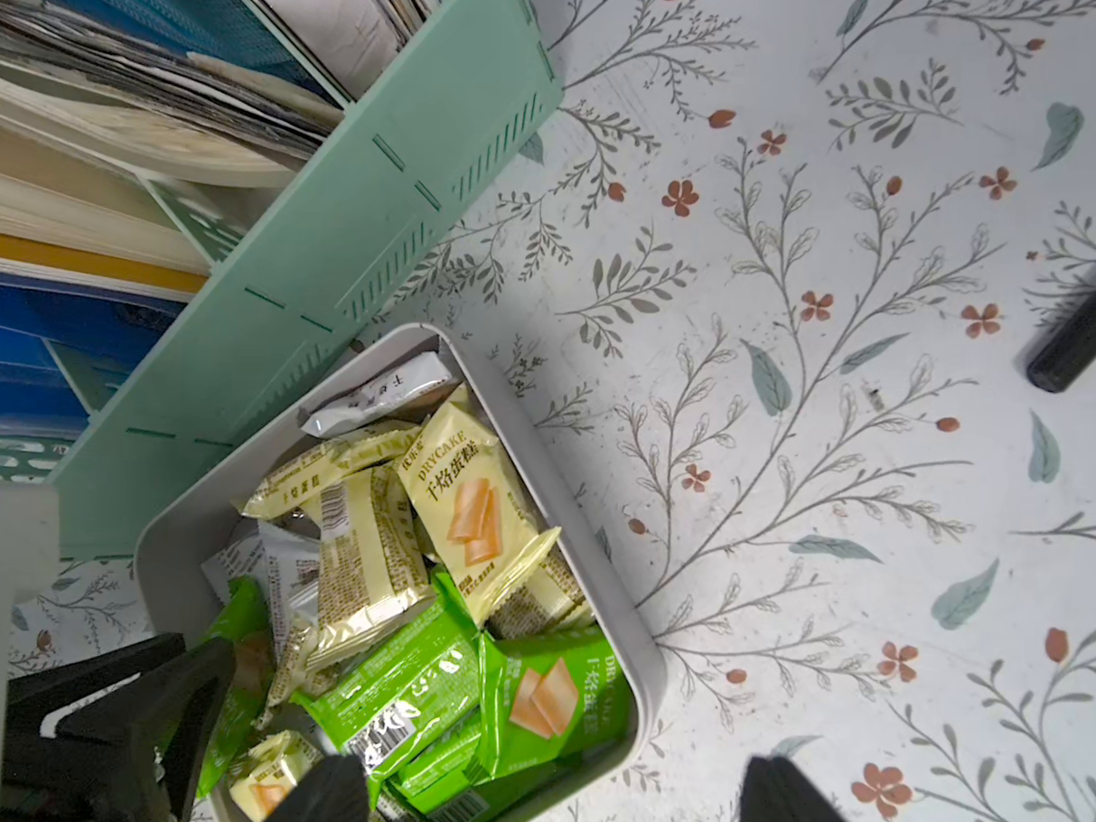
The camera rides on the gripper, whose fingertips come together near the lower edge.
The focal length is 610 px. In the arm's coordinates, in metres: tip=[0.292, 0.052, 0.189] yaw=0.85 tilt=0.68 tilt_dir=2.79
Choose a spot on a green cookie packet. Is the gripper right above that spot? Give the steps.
Green cookie packet: at (558, 698)
Going straight down, the gripper lands at: (680, 635)
Offset right in the image ≈ -0.044 m
Offset up in the image ≈ -0.019 m
Image right, in the arm's axes = (cos(yaw), sin(yaw)) = (cos(0.85), sin(0.85)) = (0.660, 0.751)
Image up, in the arm's axes = (-sin(yaw), cos(yaw)) = (-0.751, 0.660)
Move = offset right × image right + offset up × image up = -0.044 × (0.660, 0.751) + (-0.019) × (-0.751, 0.660) = (-0.015, -0.046) m
Goal = tip + move = (0.292, 0.052) + (-0.015, -0.046) = (0.277, 0.006) m
Length of the move = √((-0.015)² + (-0.046)²) = 0.048 m
Lined up (within 0.02 m)? 0.048 ≥ 0.02, so no
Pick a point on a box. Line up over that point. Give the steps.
Box: at (191, 529)
Going straight down, the gripper lands at: (680, 635)
Offset right in the image ≈ -0.232 m
Offset up in the image ≈ 0.043 m
Image right, in the arm's axes = (cos(yaw), sin(yaw)) = (cos(0.85), sin(0.85)) = (0.660, 0.751)
Image up, in the arm's axes = (-sin(yaw), cos(yaw)) = (-0.751, 0.660)
Move = offset right × image right + offset up × image up = -0.232 × (0.660, 0.751) + 0.043 × (-0.751, 0.660) = (-0.185, -0.146) m
Goal = tip + move = (0.292, 0.052) + (-0.185, -0.146) = (0.107, -0.094) m
Length of the move = √((-0.185)² + (-0.146)²) = 0.236 m
Lined up before the move (within 0.02 m)? 0.236 ≥ 0.02, so no
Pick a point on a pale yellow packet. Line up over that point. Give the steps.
Pale yellow packet: at (293, 488)
Going straight down, the gripper lands at: (680, 635)
Offset right in the image ≈ -0.163 m
Offset up in the image ≈ 0.059 m
Image right, in the arm's axes = (cos(yaw), sin(yaw)) = (cos(0.85), sin(0.85)) = (0.660, 0.751)
Image up, in the arm's axes = (-sin(yaw), cos(yaw)) = (-0.751, 0.660)
Move = offset right × image right + offset up × image up = -0.163 × (0.660, 0.751) + 0.059 × (-0.751, 0.660) = (-0.152, -0.083) m
Goal = tip + move = (0.292, 0.052) + (-0.152, -0.083) = (0.140, -0.031) m
Length of the move = √((-0.152)² + (-0.083)²) = 0.173 m
Lined up before the move (within 0.02 m)? 0.173 ≥ 0.02, so no
